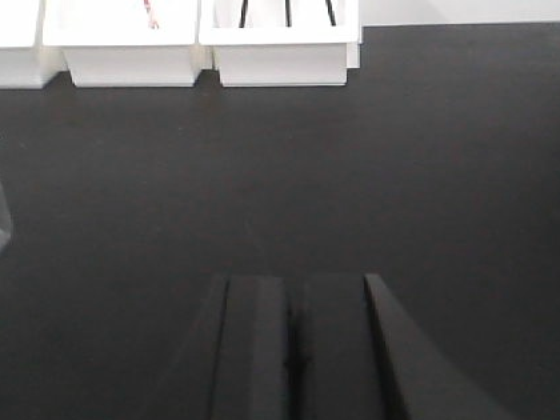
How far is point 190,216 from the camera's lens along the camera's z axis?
476 millimetres

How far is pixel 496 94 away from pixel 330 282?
57.0cm

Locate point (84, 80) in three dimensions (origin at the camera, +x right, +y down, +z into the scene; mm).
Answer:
(-208, -138, 700)

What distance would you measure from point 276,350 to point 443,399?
2.4 centimetres

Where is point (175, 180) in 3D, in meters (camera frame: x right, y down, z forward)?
(-0.082, -0.023, 0.522)

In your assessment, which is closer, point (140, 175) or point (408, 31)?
point (140, 175)

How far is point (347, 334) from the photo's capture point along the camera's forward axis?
10.1cm

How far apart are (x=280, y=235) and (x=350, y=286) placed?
13.31 inches

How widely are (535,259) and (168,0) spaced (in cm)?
56.7

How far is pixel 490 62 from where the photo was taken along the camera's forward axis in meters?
0.708

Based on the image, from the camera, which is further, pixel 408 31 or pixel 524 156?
pixel 408 31

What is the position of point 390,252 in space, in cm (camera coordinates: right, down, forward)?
(7.1, 2.7, 42.6)

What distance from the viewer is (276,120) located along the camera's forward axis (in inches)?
23.84

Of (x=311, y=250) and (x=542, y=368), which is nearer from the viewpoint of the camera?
(x=542, y=368)

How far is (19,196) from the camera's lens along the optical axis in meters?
0.514

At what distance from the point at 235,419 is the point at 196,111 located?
0.568 metres

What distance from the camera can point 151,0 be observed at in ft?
2.562

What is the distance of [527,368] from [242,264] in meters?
0.176

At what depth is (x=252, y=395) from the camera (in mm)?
86

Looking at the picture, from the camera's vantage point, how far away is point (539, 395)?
0.325m

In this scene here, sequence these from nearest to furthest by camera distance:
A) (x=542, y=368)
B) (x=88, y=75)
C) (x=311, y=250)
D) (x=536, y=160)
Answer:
(x=542, y=368)
(x=311, y=250)
(x=536, y=160)
(x=88, y=75)

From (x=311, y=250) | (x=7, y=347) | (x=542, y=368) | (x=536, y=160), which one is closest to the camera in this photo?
(x=542, y=368)

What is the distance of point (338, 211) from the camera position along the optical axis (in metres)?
0.471
